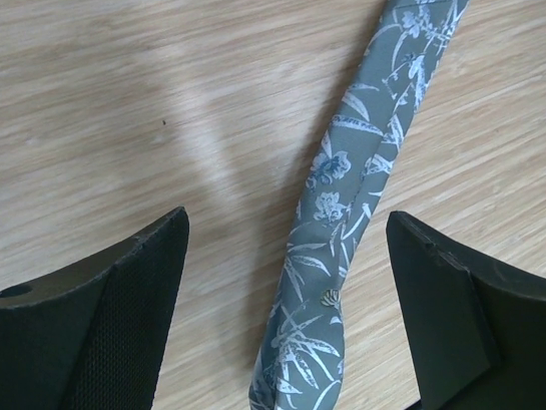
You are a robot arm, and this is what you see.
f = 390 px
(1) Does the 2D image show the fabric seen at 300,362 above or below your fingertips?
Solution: below
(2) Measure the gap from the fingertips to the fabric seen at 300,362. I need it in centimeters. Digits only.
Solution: 6.4
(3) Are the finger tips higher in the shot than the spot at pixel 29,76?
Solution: no
